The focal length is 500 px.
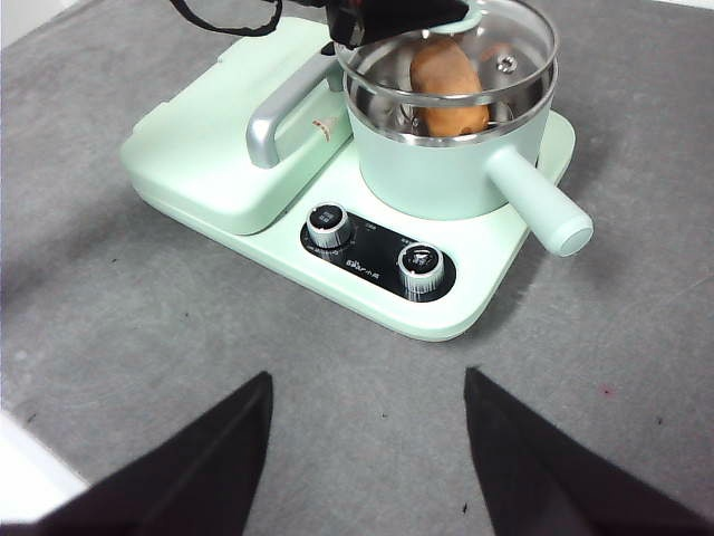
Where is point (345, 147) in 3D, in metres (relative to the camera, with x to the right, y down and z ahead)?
(-0.019, -0.109, 0.461)

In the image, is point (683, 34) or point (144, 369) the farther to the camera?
point (683, 34)

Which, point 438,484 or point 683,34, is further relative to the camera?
point 683,34

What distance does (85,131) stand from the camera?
61.2 centimetres

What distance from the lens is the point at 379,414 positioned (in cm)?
37.0

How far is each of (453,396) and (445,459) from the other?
0.045 meters

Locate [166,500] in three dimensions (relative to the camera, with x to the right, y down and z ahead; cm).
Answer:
(-2.8, 3.3, 7.2)

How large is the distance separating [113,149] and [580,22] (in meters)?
0.579

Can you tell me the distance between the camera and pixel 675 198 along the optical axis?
45.1 centimetres

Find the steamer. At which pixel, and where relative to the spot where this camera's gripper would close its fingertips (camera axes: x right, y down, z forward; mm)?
(440, 169), offset (51, -98, 230)

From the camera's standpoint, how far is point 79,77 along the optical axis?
0.683 metres

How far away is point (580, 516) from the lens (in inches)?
2.64

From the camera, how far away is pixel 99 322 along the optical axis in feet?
1.469

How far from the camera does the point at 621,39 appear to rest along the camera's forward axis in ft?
1.932

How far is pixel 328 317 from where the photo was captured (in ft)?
1.388

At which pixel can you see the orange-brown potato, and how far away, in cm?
(450, 75), 36.7 cm

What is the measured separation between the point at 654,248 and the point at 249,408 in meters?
0.420

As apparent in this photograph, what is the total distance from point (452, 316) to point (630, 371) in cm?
13.9
